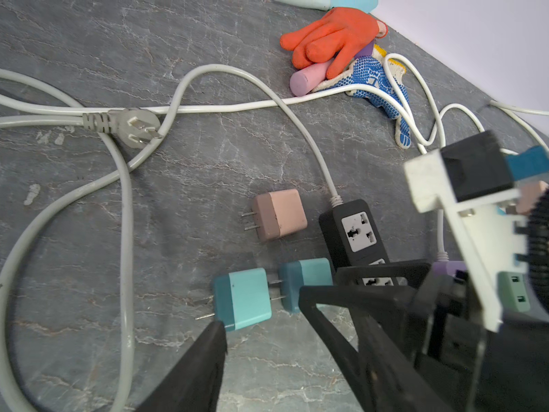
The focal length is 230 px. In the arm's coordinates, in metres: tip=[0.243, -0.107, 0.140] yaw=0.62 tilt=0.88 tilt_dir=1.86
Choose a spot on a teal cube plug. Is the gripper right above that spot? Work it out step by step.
Teal cube plug: at (243, 308)
Where the gripper would land: (237, 316)
Offset right in the image ≈ 0.005 m
Offset up in the image ≈ 0.005 m
Image right, in the arm's axes = (cos(yaw), sin(yaw)) = (cos(0.62), sin(0.62)) = (0.814, 0.581)
Image up, in the arm's axes = (-sin(yaw), cos(yaw)) = (-0.581, 0.814)
Move = offset right × image right + offset up × image up = 0.005 × (0.814, 0.581) + 0.005 × (-0.581, 0.814) = (0.001, 0.007) m
New position = tip + move = (0.243, -0.107) + (0.001, 0.007) = (0.244, -0.100) m
Length of the move = √(0.001² + 0.007²) = 0.007 m
Lined up (within 0.02 m)? 0.007 < 0.02, so yes
